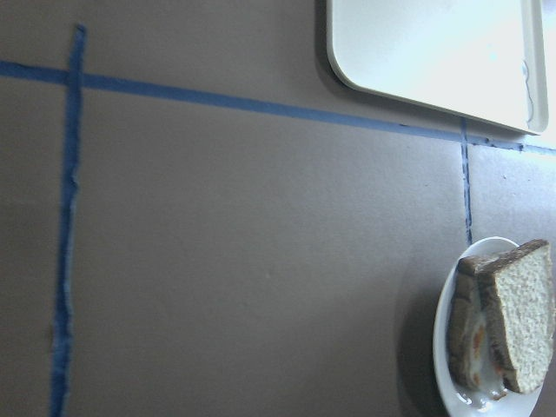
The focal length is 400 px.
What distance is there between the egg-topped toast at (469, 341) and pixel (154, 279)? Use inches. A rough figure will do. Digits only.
11
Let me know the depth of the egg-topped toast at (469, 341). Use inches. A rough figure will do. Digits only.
14
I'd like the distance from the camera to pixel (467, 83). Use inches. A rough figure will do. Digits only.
18
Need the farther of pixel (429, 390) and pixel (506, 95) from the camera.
pixel (506, 95)
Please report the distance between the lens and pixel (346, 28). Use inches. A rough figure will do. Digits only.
15
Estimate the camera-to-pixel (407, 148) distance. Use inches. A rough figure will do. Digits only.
16
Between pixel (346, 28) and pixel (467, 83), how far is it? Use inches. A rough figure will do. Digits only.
7
